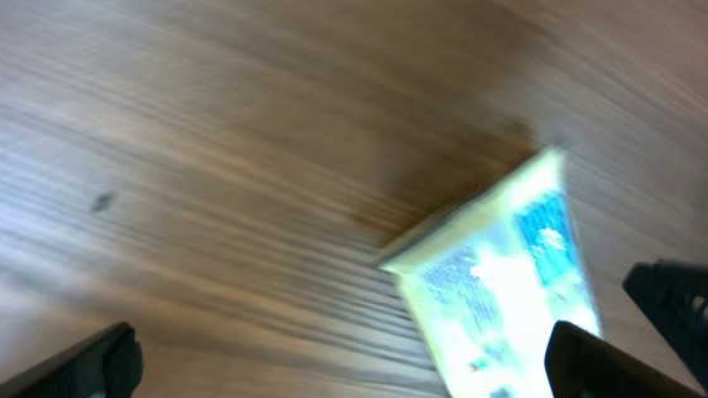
**I want to know how far the spot at pixel (x=305, y=244) is from the camera.**
25 cm

**Let me know the depth of the spot at pixel (x=395, y=93).**
23 cm

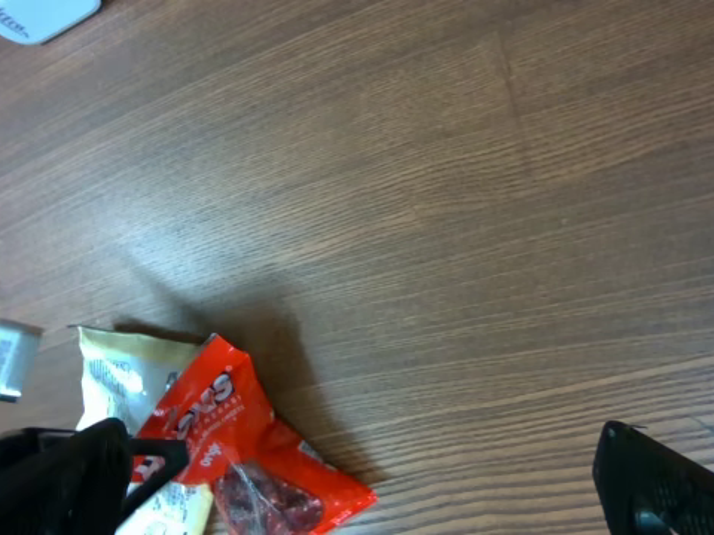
**I want to know how far the spot at pixel (x=286, y=318) is from the camera.**
34 cm

**Let me know the depth of the spot at pixel (x=314, y=216).**
33 cm

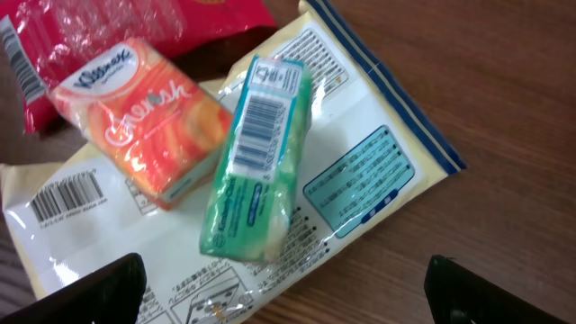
**I want to know how far the spot at pixel (x=349, y=211) is from the camera.**
15 cm

**Let me know the depth of the spot at pixel (x=68, y=164).**
14 cm

